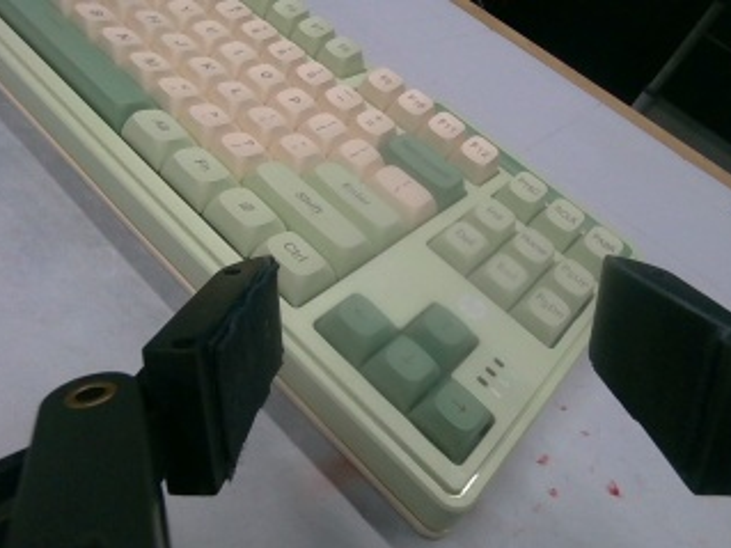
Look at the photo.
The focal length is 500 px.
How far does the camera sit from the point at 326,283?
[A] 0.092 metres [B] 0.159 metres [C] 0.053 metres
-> [B] 0.159 metres
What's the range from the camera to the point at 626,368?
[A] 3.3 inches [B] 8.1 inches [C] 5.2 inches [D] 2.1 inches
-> [A] 3.3 inches
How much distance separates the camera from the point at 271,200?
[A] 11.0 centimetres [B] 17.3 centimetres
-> [B] 17.3 centimetres
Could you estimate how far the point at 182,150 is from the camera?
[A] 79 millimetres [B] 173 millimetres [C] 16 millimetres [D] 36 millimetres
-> [B] 173 millimetres
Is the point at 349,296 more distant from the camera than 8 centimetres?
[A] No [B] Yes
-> [B] Yes
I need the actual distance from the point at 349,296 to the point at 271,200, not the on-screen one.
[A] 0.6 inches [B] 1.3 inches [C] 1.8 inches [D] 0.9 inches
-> [C] 1.8 inches
